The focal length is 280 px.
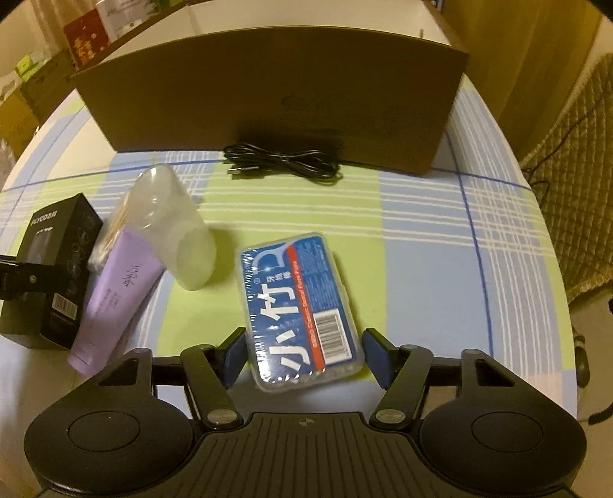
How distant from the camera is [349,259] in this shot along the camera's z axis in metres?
0.193

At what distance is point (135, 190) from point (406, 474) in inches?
6.70

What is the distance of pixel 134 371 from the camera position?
7.4 centimetres

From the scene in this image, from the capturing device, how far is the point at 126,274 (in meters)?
0.173

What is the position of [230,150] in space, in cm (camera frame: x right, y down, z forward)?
(-6.5, -9.8, 22.5)

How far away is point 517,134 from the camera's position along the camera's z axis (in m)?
0.606

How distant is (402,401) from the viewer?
6.3 cm

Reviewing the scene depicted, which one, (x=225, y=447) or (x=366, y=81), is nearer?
(x=225, y=447)

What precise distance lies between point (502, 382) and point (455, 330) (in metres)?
0.109

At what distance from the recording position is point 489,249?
19.0 cm

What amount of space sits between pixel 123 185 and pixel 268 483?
0.983 ft

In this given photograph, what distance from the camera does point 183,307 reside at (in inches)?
7.20

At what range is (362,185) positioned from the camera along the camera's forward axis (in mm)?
222

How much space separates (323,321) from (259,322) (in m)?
0.029

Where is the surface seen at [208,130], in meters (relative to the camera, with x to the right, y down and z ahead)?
(-0.087, -0.119, 0.225)

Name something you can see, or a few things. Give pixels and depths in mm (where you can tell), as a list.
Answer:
- coiled black cable (283, 164)
- quilted chair (575, 191)
- purple tube (118, 290): 167 mm
- translucent cup (172, 226): 143 mm
- large brown cardboard box (267, 95): 182 mm
- blue floss-pick case (302, 306): 131 mm

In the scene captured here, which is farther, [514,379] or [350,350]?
[350,350]

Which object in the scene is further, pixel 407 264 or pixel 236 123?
pixel 236 123
